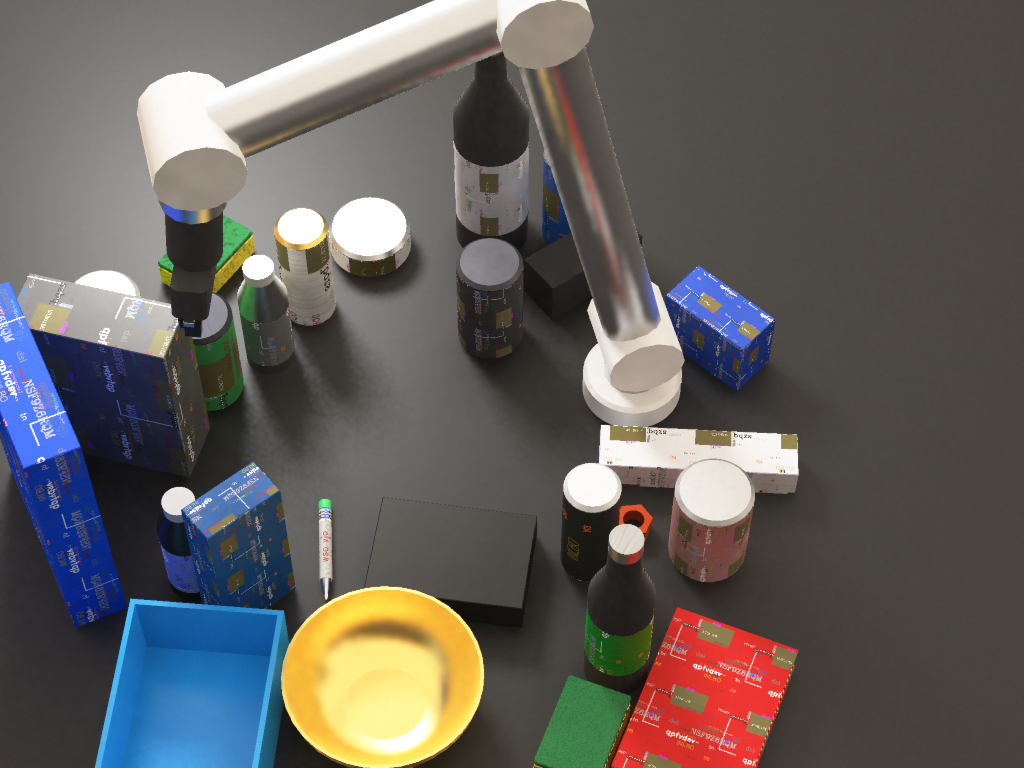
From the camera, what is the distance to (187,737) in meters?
2.033

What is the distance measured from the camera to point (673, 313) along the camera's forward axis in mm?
2245

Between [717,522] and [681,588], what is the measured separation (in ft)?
0.368

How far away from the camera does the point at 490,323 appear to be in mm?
2222

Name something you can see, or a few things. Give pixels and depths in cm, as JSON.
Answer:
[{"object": "bowl", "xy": [382, 678], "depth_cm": 206.6}, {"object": "can", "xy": [588, 518], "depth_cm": 203.0}]

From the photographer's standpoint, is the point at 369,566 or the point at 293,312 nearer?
the point at 369,566

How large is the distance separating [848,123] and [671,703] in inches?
29.74

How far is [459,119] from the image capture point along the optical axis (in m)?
2.203

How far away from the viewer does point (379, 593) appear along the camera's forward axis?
2.059m

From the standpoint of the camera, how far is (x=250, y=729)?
2038 millimetres

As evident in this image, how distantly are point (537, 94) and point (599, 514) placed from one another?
41.0 cm

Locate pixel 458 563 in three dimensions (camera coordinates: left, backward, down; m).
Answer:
(0.050, -2.097, 0.168)

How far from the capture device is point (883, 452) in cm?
221.4

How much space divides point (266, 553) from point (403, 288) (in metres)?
0.400

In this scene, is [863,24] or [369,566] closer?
[369,566]

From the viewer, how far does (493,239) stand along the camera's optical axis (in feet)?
7.250

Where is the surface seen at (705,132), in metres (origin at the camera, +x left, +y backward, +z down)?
(-0.212, -2.451, -0.275)

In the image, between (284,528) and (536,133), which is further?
(536,133)
